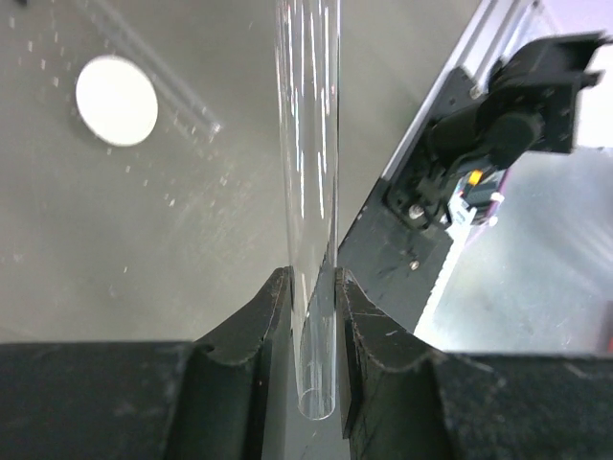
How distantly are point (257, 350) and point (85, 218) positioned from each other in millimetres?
218

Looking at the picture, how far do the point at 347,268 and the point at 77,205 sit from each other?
0.698ft

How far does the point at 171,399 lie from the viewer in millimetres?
31

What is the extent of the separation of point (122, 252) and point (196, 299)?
60 millimetres

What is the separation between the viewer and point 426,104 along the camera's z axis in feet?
1.313

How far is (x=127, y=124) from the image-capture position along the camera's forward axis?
0.803ft

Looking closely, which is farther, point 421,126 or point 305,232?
point 421,126

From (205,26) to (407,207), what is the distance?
23.6 centimetres

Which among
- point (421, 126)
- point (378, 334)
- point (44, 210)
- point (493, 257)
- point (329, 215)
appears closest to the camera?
point (378, 334)

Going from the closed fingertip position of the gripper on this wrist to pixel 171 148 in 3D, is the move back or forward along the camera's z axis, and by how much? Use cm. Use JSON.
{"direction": "forward", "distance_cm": 11.9}

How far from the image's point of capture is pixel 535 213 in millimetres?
486

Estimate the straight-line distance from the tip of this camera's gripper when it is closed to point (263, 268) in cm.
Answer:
15.4

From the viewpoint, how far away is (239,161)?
0.294 metres

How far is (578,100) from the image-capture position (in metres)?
0.252

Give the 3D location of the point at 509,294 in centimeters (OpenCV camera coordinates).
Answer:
(23.8, 7.7, 44.7)

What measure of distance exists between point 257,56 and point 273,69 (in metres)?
0.017

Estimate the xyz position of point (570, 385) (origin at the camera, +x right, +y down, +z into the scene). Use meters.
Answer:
(0.022, 0.013, 0.031)

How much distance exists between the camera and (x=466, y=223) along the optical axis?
1.368ft

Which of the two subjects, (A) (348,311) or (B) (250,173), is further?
(B) (250,173)

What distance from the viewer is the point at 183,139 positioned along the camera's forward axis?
0.273 metres

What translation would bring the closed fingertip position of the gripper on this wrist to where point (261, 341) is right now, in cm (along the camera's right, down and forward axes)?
(-1.1, 0.4, -7.1)

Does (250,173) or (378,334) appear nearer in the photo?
(378,334)

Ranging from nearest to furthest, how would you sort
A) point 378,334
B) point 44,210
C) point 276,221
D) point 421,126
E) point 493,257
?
point 378,334 < point 44,210 < point 276,221 < point 421,126 < point 493,257

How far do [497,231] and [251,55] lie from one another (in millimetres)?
337

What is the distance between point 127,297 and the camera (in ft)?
0.815

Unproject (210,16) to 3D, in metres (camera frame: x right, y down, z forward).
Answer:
(-0.079, -0.166, 0.288)

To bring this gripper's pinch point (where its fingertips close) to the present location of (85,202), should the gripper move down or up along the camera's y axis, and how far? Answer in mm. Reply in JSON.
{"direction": "up", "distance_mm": 37}
